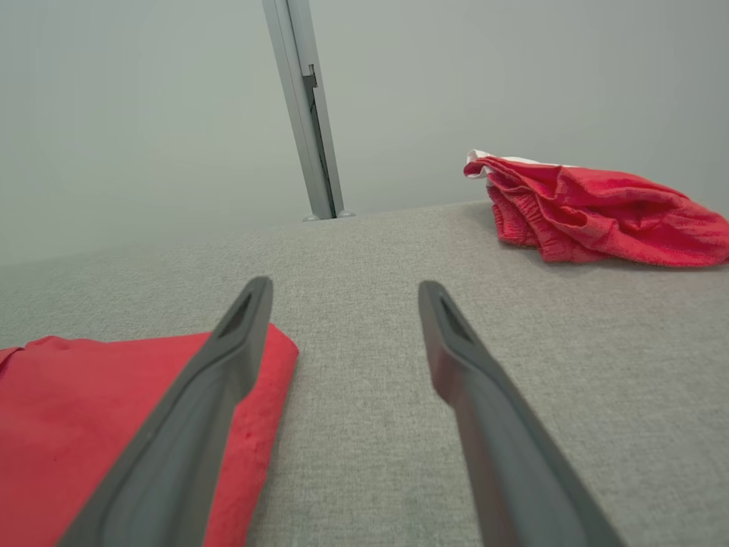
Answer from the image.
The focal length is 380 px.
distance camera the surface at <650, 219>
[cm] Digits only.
26.8
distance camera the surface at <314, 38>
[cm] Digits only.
57.4
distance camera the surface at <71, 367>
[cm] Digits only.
20.5
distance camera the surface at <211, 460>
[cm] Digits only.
6.6
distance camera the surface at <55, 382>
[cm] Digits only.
19.3
